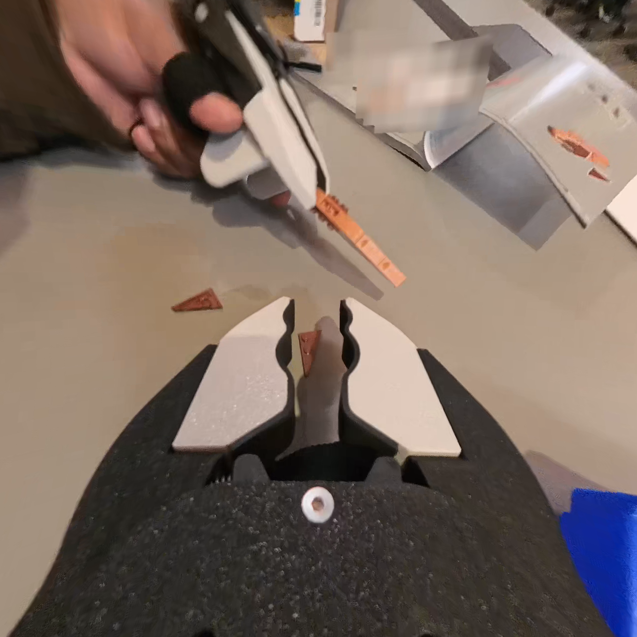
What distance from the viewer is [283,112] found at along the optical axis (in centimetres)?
13.6

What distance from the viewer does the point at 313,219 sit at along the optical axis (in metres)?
0.217

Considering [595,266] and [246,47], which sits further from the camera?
[595,266]

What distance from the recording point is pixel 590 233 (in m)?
0.237

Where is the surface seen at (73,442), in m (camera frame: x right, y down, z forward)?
(-0.131, 0.066, 0.143)

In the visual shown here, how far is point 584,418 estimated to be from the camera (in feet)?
0.561

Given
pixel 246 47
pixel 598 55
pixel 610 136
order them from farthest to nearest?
pixel 598 55 → pixel 610 136 → pixel 246 47

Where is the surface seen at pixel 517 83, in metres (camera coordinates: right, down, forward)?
(0.158, -0.186, 0.212)

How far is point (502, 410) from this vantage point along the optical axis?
0.169 m

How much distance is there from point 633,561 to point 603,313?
173mm

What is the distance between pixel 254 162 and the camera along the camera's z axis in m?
0.146

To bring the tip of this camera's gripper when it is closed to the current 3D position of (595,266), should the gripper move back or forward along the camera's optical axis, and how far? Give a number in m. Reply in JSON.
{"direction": "forward", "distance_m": 0.078}

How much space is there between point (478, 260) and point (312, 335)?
150 millimetres

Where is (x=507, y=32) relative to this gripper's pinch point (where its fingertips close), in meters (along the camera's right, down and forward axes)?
(0.269, -0.397, 0.234)

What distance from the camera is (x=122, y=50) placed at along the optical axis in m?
0.139

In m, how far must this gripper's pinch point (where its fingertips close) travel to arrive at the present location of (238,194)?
0.136

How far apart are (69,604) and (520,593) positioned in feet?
0.226

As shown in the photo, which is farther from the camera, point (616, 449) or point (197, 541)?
point (616, 449)

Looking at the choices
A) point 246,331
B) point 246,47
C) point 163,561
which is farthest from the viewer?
point 246,47

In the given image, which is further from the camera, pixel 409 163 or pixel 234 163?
pixel 409 163

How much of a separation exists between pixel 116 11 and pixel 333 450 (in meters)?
0.253

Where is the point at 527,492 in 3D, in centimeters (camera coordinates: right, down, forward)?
(4.4, 3.7, 5.6)

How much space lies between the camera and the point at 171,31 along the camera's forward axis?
129 mm

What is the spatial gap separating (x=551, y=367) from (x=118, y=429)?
0.896 feet

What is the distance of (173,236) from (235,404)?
174mm

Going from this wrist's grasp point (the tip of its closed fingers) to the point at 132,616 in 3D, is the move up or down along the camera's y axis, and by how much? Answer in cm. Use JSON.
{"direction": "down", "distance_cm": 5.0}

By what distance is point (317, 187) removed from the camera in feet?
0.512
